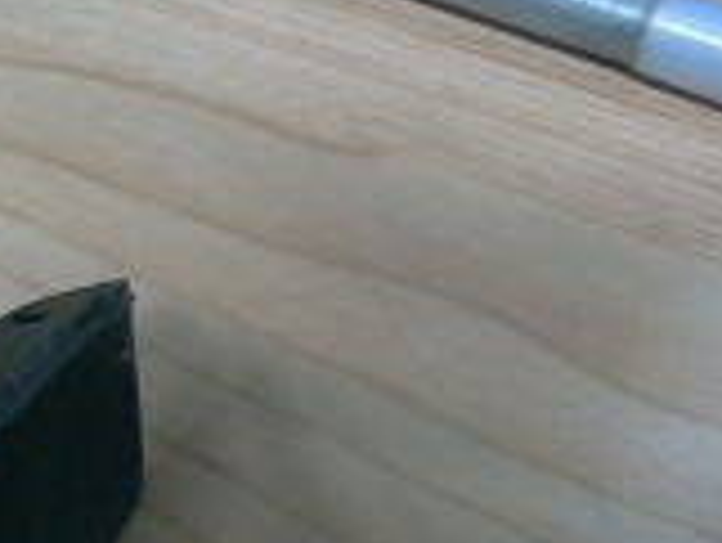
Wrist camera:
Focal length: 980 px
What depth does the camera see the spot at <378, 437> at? 10.7 cm
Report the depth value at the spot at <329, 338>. 11.3 cm
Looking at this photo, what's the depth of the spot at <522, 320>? 11.3 cm
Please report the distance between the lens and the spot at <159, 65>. 13.3 cm
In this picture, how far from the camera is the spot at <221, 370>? 11.2 cm
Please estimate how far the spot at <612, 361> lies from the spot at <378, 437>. 2.8 cm
